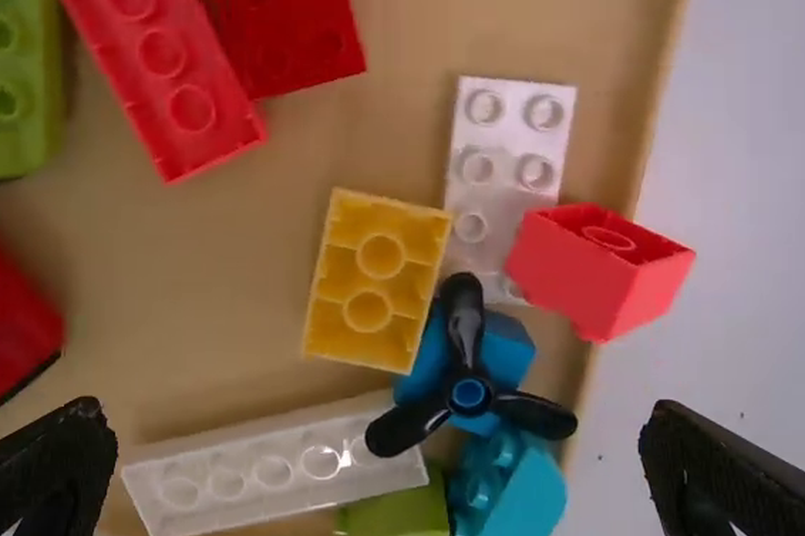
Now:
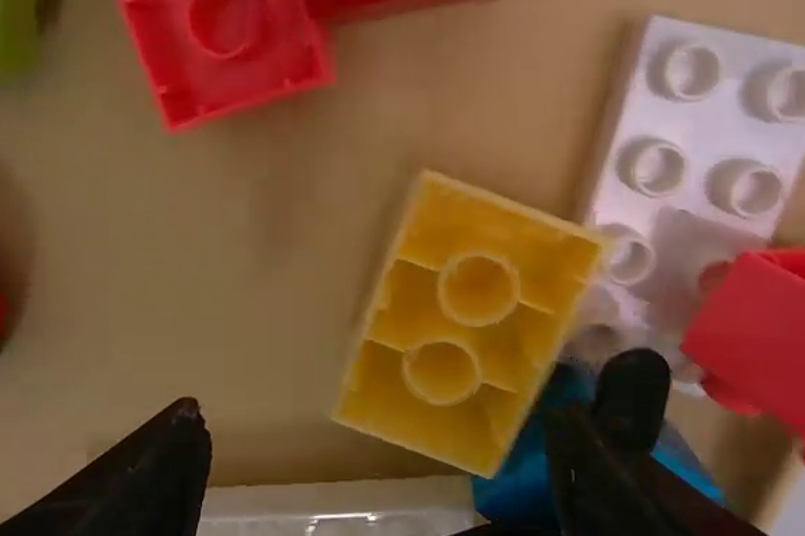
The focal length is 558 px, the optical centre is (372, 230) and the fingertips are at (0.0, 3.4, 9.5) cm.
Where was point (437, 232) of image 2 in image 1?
[350, 225]
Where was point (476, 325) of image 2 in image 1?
[383, 279]
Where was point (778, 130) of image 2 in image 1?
[546, 136]
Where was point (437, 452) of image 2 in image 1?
[374, 363]
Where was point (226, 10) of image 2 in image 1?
[193, 104]
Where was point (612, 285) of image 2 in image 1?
[465, 244]
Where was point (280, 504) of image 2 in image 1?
[279, 427]
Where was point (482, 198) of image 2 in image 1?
[373, 199]
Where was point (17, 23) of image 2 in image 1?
[55, 129]
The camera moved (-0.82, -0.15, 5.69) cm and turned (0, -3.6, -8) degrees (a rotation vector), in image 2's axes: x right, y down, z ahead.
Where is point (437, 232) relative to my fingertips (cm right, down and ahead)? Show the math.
Match in image 1: (350, 225)
Lens distortion: small
Corrected for the turn = (350, 225) rotated by (0, 3.6, 8) degrees = (386, 224)
Disparity in x = 386 - 437 = -51 px
Pixels from centre = 386 - 372 = 14 px
Depth = (focal length × move right - pixels from centre × move ahead) / disparity = (558 × (-0.82) - 14 × 5.69) / (-51) = (-457.56 - 79.66) / (-51) = -537.22 / (-51) = 10.5 cm
Right of the camera = (x - centre x) × depth / focal length = (437 - 372) × 10.5 / 558 = 1.2 cm
Down from the camera = (y - centre y) × depth / focal length = (232 - 230) × 10.5 / 558 = 0.0 cm
From the fingertips = (right, down, depth) - fingertips = (1.2, 0.0, 10.5) - (0.0, 3.4, 9.5) = (1.2, -3.4, 1.0) cm
If I closed now, would that point be between the fingertips? no
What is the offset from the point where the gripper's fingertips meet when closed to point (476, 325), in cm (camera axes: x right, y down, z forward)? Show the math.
Match in image 1: (383, 279)
Lens distortion: small
Corrected for the turn = (383, 279) rotated by (0, 3.6, 8) degrees = (411, 283)
Disparity in x = 411 - 476 = -65 px
Pixels from centre = 411 - 372 = 39 px
Depth = (focal length × move right - pixels from centre × move ahead) / disparity = (558 × (-0.82) - 39 × 5.69) / (-65) = (-457.56 - 221.91) / (-65) = -679.47 / (-65) = 10.5 cm
Right of the camera = (x - centre x) × depth / focal length = (476 - 372) × 10.5 / 558 = 2.0 cm
Down from the camera = (y - centre y) × depth / focal length = (325 - 230) × 10.5 / 558 = 1.8 cm
From the fingertips = (right, down, depth) - fingertips = (2.0, 1.8, 10.5) - (0.0, 3.4, 9.5) = (2.0, -1.6, 1.0) cm
If I closed now, would that point be between the fingertips? no
